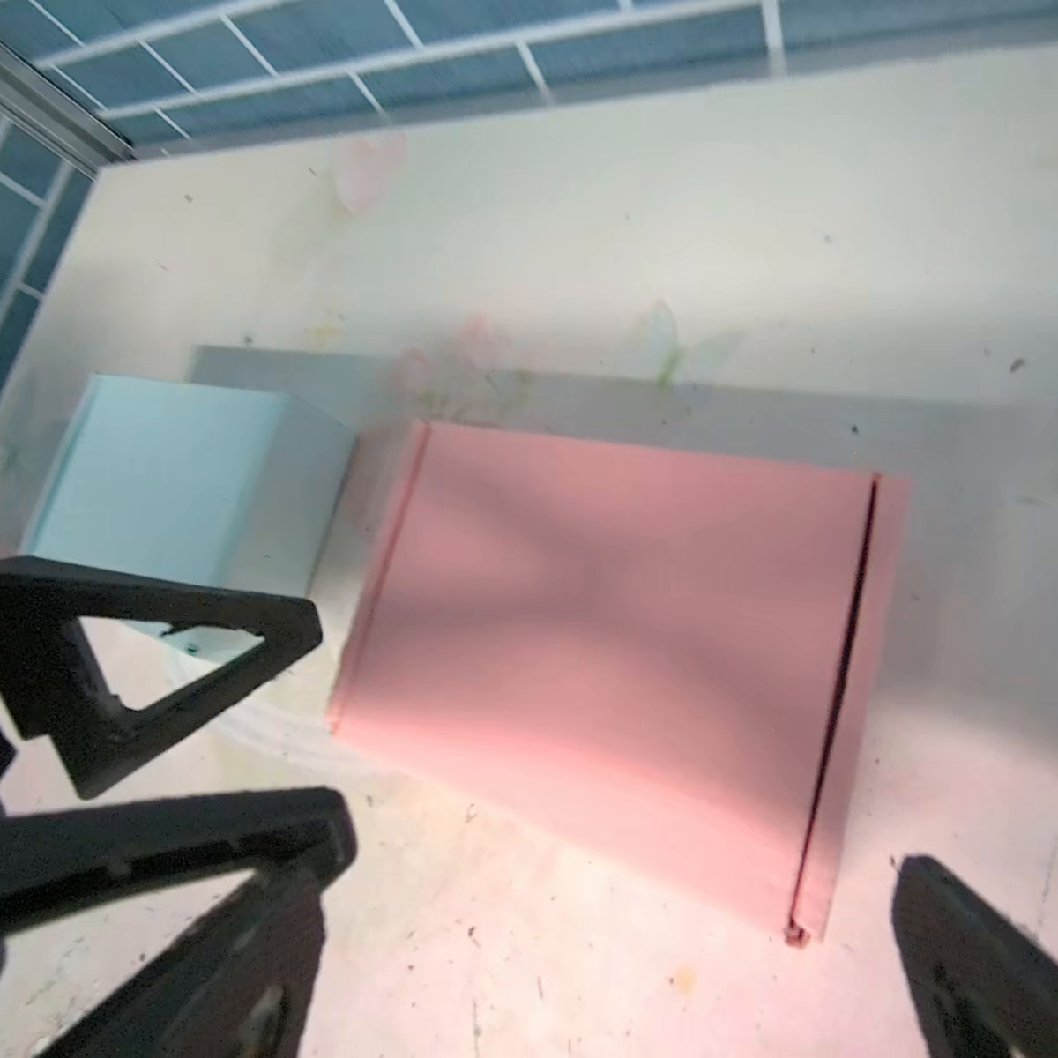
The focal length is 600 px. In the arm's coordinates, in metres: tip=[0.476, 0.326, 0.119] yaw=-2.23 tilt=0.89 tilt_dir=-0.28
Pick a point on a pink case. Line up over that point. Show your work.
Pink case: pixel (612, 651)
Where the gripper would land: (688, 856)
Error right in the picture ≈ -0.018 m
Error up in the picture ≈ 0.047 m
Picture right, in the arm's axes = (cos(yaw), sin(yaw)) = (cos(-2.23), sin(-2.23)) = (-0.612, -0.790)
Picture up, in the arm's axes = (-sin(yaw), cos(yaw)) = (0.790, -0.612)
Move = error right × picture right + error up × picture up = -0.018 × (-0.612, -0.790) + 0.047 × (0.790, -0.612) = (0.048, -0.015) m
Goal = tip + move = (0.476, 0.326) + (0.048, -0.015) = (0.524, 0.311) m
Distance to move = √(0.048² + (-0.015)²) = 0.050 m
Lined up to begin with (within 0.02 m)? 0.050 ≥ 0.02, so no
